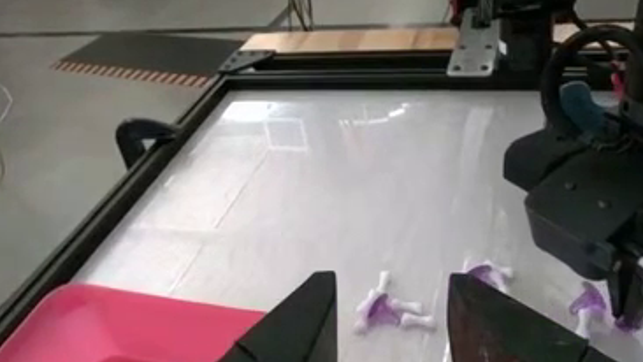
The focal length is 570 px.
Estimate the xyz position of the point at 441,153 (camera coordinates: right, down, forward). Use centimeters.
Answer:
(11.7, -2.6, 54.7)

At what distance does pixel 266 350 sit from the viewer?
72 millimetres

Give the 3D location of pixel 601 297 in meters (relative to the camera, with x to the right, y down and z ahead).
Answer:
(0.191, 0.080, 0.377)

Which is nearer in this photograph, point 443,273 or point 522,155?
point 522,155

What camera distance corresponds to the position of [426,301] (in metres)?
0.406

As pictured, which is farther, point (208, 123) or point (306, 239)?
point (208, 123)

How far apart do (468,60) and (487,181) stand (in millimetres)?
200

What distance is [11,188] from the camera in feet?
7.739

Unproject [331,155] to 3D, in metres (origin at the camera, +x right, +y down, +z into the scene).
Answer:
(0.011, -0.025, 0.580)

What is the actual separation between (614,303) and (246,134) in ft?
1.370

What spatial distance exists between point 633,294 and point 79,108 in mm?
2903

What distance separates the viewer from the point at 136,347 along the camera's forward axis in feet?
1.317

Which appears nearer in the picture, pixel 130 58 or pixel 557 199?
pixel 557 199

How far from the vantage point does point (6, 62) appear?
3550mm

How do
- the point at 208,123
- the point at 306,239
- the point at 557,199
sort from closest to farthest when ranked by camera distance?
the point at 557,199
the point at 306,239
the point at 208,123

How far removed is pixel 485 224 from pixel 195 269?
24.3cm

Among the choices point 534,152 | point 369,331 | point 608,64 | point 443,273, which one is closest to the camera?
point 534,152

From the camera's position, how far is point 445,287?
414mm

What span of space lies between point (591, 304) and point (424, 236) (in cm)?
13.6

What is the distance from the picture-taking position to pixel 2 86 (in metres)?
3.252

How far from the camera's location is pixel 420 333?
15.19 inches

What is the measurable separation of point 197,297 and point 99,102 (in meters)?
2.657

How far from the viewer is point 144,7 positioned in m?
3.902
